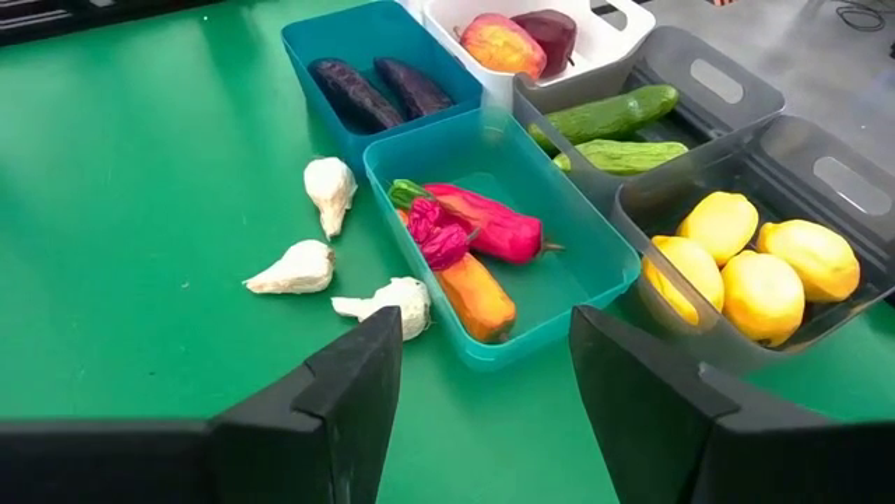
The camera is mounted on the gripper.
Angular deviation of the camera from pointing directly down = 36 degrees
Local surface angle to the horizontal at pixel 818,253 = 20 degrees
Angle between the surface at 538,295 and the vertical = 89 degrees
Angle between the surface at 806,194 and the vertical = 17 degrees
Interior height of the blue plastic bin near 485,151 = 0.061 m
